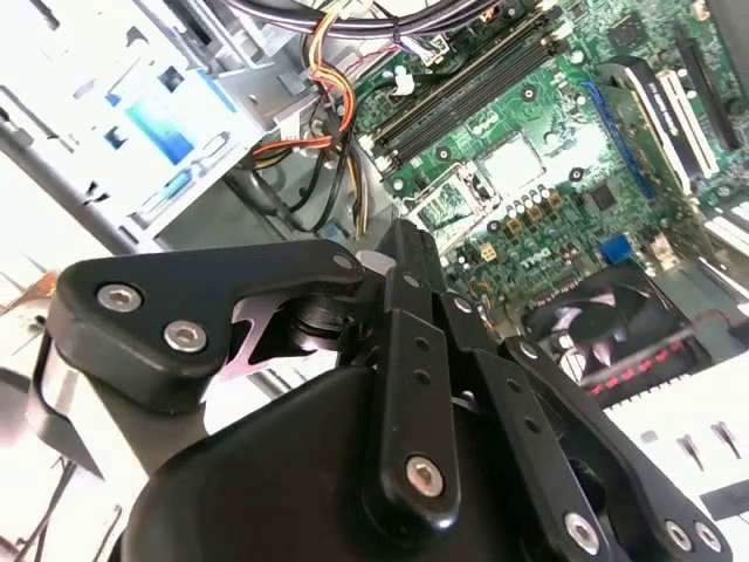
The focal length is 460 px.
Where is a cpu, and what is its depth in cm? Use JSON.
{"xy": [512, 162], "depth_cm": 35.7}
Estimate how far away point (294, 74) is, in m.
0.343
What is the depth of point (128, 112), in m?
0.217
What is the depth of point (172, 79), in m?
0.208
